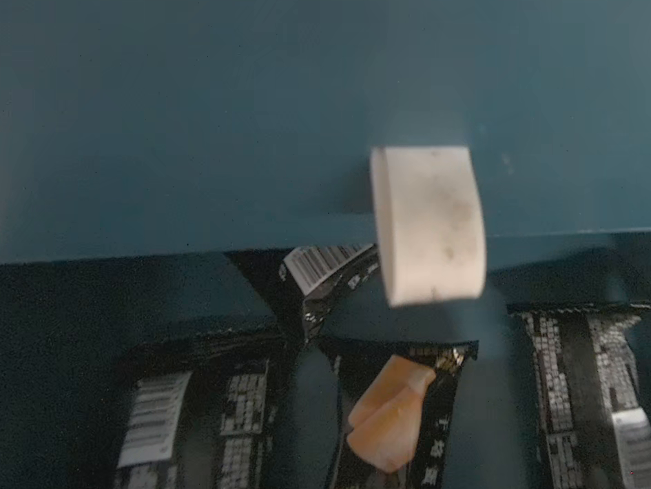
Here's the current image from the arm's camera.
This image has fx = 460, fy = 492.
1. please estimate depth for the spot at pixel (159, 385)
around 167 millimeters
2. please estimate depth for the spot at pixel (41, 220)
around 89 millimeters
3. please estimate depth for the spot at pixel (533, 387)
around 171 millimeters
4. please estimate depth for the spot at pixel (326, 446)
around 171 millimeters
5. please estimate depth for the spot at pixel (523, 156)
around 65 millimeters
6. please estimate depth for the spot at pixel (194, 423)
around 161 millimeters
